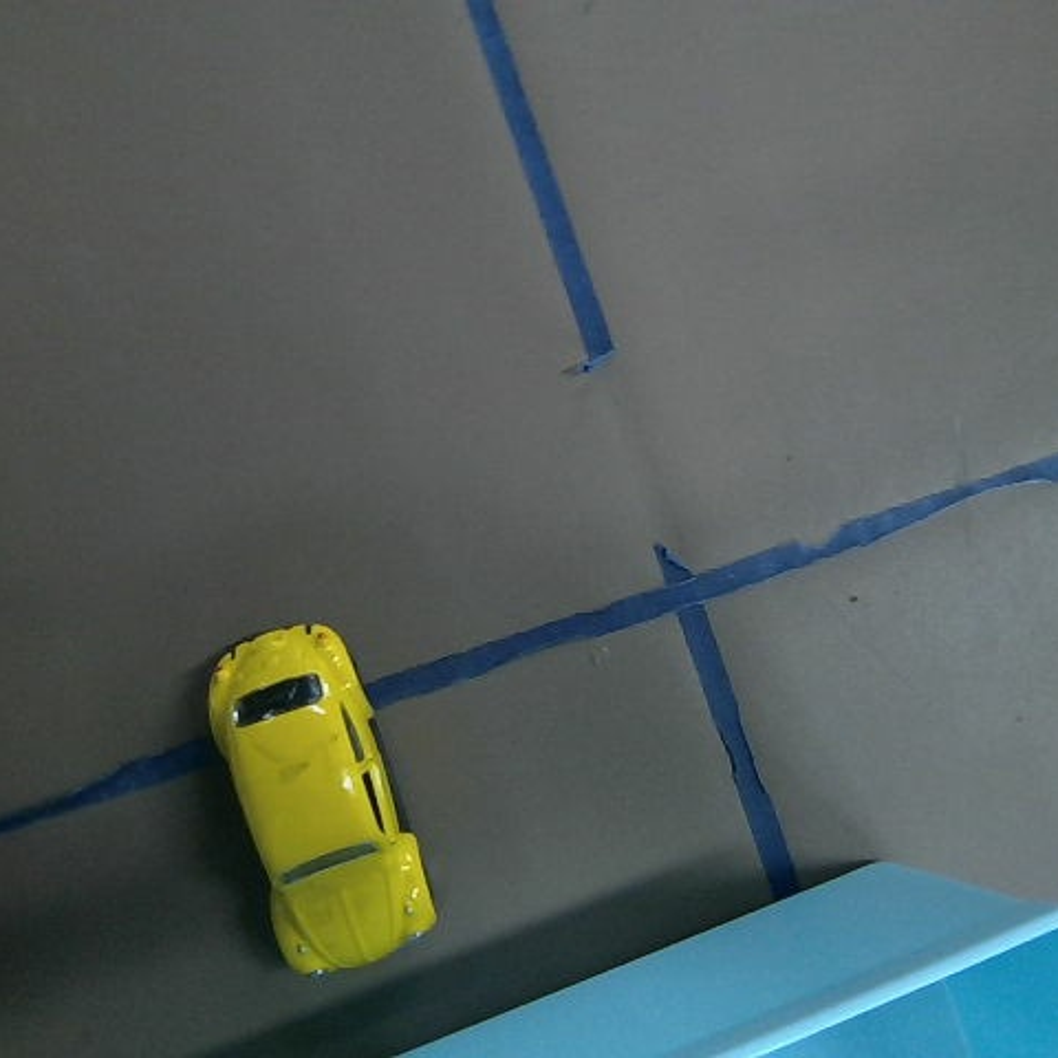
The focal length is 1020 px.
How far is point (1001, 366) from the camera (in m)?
0.37
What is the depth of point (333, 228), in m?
0.35
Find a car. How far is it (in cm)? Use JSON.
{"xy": [289, 710], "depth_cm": 29.9}
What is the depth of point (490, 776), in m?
0.34
